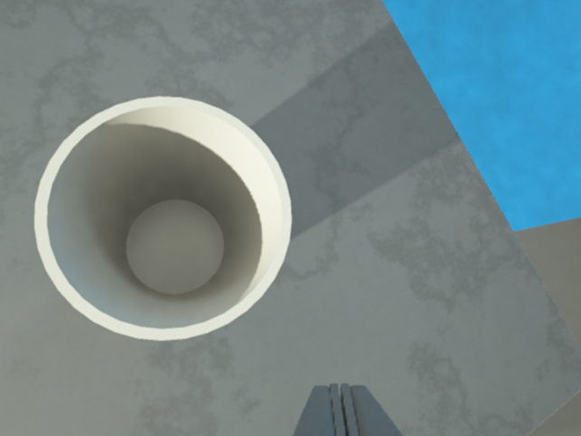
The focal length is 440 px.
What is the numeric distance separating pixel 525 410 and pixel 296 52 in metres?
0.228

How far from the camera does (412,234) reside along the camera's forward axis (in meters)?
0.236

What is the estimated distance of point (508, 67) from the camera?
0.599 m

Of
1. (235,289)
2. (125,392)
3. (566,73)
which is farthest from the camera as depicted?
(566,73)

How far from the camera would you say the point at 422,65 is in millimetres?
741

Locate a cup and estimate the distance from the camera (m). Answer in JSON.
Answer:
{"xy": [163, 218], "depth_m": 0.203}

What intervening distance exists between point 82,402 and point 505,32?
63.2cm

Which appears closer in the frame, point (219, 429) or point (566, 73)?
point (219, 429)

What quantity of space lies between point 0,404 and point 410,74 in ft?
0.846

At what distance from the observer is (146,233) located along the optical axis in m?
0.200

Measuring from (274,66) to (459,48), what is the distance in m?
0.526

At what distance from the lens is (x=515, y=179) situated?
678mm

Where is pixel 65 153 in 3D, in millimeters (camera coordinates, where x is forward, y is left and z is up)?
(122, 63, 18)

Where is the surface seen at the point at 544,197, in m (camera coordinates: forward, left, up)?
(0.646, -0.374, 0.030)

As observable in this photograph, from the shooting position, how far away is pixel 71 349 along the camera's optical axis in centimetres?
18.8

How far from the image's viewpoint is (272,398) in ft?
0.667

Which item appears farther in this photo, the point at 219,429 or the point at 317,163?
the point at 317,163

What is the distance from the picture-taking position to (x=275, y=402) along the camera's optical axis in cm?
20.3
